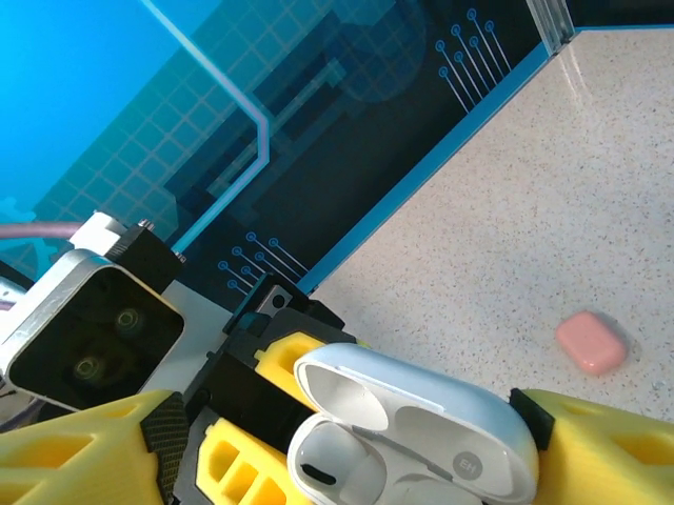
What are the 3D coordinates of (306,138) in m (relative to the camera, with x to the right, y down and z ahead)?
(-0.054, -0.201, 0.700)

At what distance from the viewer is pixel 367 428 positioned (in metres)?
0.096

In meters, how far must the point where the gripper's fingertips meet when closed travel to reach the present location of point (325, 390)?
0.011

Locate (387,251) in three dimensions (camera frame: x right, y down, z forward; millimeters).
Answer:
(79, -8, 677)

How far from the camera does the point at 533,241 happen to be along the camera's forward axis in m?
0.508

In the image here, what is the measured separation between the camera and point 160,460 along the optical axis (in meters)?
0.082

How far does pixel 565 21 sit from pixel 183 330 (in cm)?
86.9

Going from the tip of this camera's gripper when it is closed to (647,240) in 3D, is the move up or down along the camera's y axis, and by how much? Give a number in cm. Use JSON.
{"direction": "up", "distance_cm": 5.1}

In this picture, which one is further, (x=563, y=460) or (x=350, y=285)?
(x=350, y=285)

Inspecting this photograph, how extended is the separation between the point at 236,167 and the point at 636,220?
0.557 metres

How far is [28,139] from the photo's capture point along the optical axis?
56.6 cm

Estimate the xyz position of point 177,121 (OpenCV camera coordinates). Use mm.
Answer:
(-244, -205, 621)

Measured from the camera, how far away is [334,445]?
0.334 feet

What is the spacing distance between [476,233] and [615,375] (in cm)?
25.7

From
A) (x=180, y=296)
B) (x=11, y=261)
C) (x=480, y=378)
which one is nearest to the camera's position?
(x=180, y=296)

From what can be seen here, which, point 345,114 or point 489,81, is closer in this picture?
point 345,114

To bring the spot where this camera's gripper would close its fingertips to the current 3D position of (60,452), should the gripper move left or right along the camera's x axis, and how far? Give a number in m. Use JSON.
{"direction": "left", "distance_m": 0.050}

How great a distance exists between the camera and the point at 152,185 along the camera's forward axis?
648mm

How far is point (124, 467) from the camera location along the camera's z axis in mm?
69

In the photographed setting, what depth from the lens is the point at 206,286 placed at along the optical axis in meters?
0.754

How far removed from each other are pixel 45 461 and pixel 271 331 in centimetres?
8.5

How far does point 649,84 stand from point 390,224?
404mm

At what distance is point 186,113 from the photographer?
0.621 metres

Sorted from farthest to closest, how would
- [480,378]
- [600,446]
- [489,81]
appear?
1. [489,81]
2. [480,378]
3. [600,446]

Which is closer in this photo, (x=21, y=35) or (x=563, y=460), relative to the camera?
(x=563, y=460)

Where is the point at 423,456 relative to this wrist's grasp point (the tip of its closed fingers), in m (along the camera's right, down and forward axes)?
(0.017, 0.007, -0.007)
